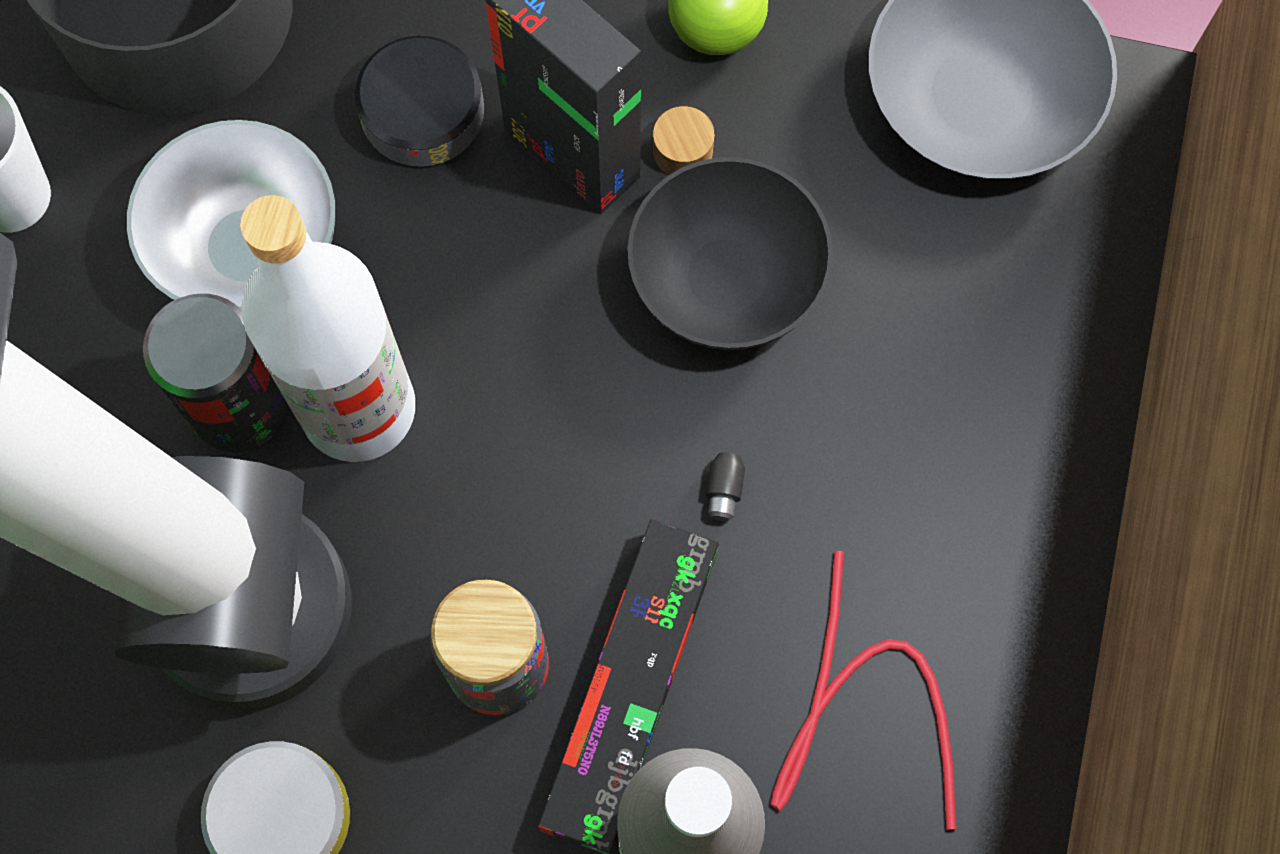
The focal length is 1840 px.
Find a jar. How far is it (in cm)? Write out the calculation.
Pixel: (490, 647)
Edges: (436, 661), (542, 633)
Apparent span = sqrt((542 - 436)**2 + (661 - 633)**2) = 110 px
True span ~ 6.1 cm
Depth = focal length * true span / apparent span = 1840 * 6.1 / 110 = 102.0 cm
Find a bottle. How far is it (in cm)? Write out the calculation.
Pixel: (324, 336)
Edges: (262, 360), (377, 293)
Apparent span = sqrt((377 - 262)**2 + (360 - 293)**2) = 133 px
True span ~ 7.3 cm
Depth = focal length * true span / apparent span = 1840 * 7.3 / 133 = 101.0 cm
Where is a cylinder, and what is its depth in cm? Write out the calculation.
Pixel: (682, 138)
Edges: (653, 148), (712, 125)
Apparent span = sqrt((712 - 653)**2 + (148 - 125)**2) = 63 px
True span ~ 4.3 cm
Depth = focal length * true span / apparent span = 1840 * 4.3 / 63 = 125.6 cm
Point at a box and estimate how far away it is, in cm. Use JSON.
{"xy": [570, 92], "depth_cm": 111.3}
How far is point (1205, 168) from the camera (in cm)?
117.2
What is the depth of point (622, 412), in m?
1.208
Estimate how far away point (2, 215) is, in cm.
121.0
